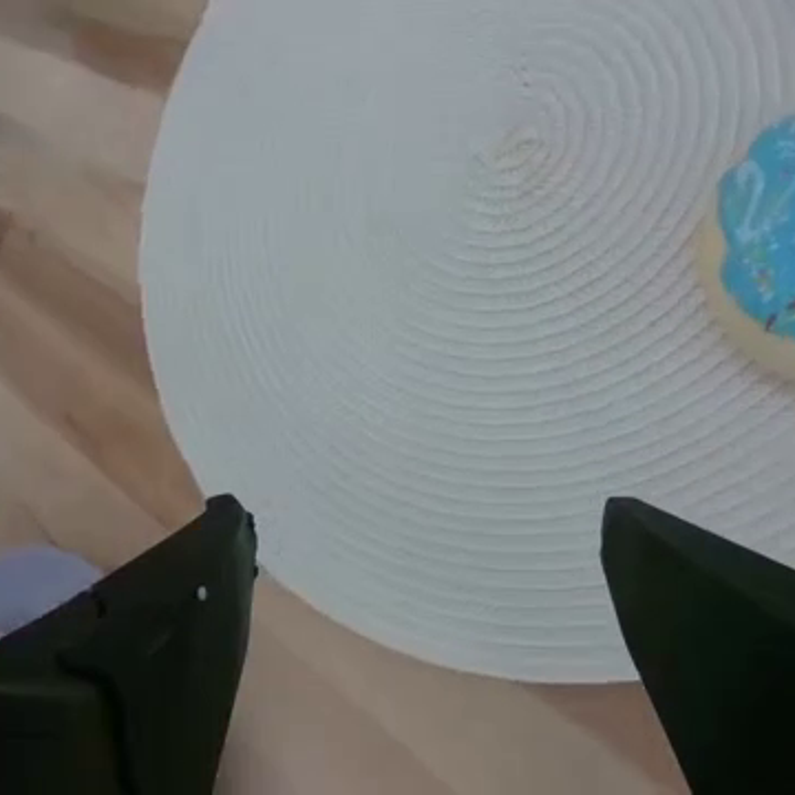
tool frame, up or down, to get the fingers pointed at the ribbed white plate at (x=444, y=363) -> Down.
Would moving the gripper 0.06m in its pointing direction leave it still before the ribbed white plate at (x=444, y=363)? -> Yep.
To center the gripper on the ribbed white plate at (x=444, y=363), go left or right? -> Right.
